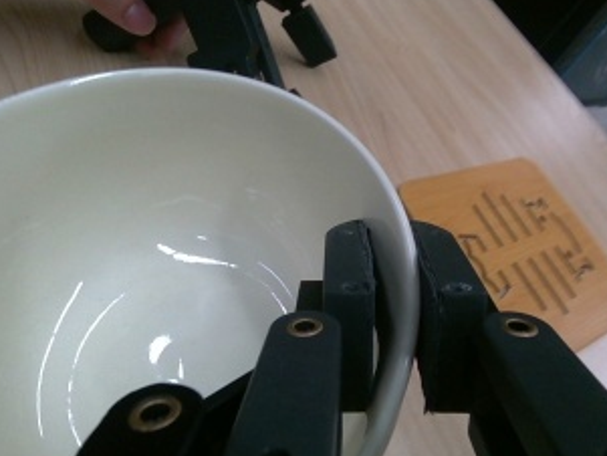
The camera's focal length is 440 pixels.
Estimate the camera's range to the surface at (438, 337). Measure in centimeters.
approx. 7.3 centimeters
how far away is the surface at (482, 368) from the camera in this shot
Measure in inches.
approx. 2.7 inches
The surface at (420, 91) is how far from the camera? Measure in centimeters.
approx. 35.1 centimeters
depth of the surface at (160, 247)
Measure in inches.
approx. 6.9 inches
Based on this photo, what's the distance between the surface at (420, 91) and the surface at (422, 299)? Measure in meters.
approx. 0.306 meters
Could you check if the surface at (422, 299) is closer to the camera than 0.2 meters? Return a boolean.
true
